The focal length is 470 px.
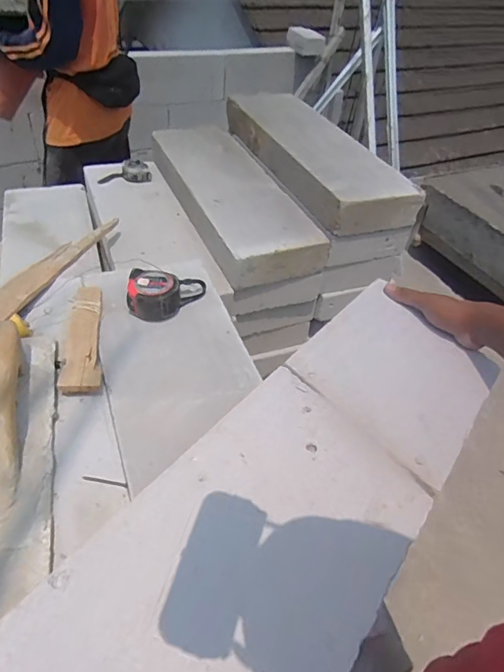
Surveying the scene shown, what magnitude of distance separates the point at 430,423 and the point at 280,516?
21.5cm

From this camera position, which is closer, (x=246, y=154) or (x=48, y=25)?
(x=246, y=154)

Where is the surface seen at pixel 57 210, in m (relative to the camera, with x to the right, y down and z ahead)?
(-0.510, -0.328, 1.222)

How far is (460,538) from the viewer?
1.50 m

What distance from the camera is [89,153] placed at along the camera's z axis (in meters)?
1.66

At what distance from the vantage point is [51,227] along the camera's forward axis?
45.38 inches

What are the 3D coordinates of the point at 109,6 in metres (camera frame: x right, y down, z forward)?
(-0.474, -1.091, 1.547)

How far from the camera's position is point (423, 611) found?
1.34 m

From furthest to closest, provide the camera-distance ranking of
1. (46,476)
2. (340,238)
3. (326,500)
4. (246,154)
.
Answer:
(246,154) → (340,238) → (46,476) → (326,500)

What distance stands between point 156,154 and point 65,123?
476mm

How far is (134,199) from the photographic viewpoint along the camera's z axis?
1137 millimetres

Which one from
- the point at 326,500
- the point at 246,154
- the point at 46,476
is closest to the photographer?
the point at 326,500

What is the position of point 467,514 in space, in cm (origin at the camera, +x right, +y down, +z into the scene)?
(72.3, 59.7, 156.5)

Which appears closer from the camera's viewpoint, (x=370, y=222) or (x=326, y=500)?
(x=326, y=500)

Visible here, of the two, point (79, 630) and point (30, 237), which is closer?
point (79, 630)

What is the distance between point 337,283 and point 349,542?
2.328ft

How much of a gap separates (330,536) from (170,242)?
77.4cm

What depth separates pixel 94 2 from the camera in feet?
4.75

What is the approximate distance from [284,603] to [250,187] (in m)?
0.90

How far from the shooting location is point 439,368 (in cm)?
56.6

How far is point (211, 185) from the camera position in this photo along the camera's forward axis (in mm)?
1048

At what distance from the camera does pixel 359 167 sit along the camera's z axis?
98.3 centimetres

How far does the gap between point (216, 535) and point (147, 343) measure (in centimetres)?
34.3
